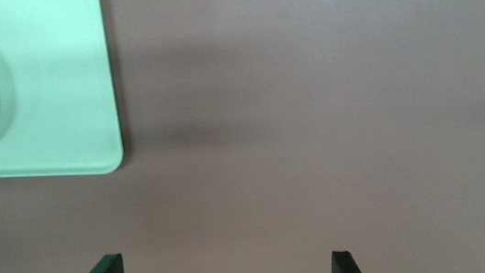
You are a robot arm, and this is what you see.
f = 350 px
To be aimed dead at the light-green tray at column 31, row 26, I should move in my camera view up.
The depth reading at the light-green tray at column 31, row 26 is 0.447 m.
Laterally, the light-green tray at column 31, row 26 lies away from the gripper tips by 0.267 m to the left.
